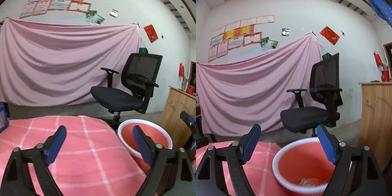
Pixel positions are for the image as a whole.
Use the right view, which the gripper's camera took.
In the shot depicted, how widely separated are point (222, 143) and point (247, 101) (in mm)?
721

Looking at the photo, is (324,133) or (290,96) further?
(290,96)

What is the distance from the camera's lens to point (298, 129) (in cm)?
52.1

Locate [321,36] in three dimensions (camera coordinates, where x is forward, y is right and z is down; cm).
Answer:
(121.8, 45.8, -100.1)

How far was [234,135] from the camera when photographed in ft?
3.069

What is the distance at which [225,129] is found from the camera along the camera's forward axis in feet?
2.981

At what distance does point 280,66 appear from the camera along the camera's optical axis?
1092 mm

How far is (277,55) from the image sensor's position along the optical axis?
1.064 metres

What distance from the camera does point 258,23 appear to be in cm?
101.4

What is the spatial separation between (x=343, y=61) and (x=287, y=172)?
161.9 cm

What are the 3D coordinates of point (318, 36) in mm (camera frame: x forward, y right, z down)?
(1210, 412, -977)

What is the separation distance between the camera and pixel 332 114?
544 mm

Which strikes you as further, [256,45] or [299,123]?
[256,45]

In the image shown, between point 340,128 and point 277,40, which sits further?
point 340,128

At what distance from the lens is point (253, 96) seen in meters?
1.009

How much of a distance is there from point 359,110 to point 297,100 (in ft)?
4.297

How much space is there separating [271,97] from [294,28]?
1.102 meters
